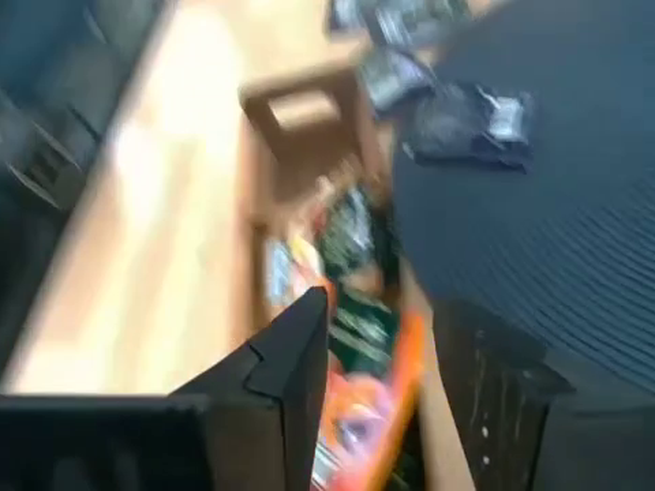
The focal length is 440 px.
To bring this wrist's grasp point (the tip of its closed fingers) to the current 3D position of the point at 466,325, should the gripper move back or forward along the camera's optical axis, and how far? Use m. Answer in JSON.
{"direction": "back", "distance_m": 0.024}

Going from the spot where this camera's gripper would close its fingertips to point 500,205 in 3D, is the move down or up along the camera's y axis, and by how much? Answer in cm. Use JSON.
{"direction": "up", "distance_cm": 4.1}

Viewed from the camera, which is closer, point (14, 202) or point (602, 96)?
point (602, 96)

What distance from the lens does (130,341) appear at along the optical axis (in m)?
0.271

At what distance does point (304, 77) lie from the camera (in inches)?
10.02

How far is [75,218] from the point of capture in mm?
348

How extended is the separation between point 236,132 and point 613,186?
259 mm

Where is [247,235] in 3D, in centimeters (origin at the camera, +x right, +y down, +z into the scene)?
(-4.1, -0.5, 23.1)

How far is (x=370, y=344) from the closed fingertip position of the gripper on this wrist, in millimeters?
51

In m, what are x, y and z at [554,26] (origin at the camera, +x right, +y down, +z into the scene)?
(0.164, -0.158, 0.314)

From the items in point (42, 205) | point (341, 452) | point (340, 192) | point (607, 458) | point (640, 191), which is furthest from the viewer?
point (42, 205)

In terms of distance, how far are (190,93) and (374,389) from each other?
0.339m

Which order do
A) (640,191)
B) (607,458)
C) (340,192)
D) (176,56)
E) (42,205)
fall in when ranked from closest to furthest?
1. (607,458)
2. (340,192)
3. (640,191)
4. (42,205)
5. (176,56)

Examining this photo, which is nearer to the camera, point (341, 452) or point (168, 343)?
point (341, 452)

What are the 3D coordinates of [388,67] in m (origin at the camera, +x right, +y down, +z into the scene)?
(0.046, -0.134, 0.332)

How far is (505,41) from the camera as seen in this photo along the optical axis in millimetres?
320

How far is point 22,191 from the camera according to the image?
31.9cm

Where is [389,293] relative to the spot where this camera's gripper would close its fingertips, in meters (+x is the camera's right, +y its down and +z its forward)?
(0.011, 0.000, 0.062)

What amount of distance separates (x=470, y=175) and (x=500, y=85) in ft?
0.265

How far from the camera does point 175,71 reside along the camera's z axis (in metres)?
0.423

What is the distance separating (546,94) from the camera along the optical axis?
283mm

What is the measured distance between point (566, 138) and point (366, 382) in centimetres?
20.4

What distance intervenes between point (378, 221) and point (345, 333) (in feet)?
0.168

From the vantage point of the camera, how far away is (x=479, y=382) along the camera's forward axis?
0.079 metres

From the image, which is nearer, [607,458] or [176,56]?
[607,458]

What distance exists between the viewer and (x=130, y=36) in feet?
1.565

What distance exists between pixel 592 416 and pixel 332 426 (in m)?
0.107
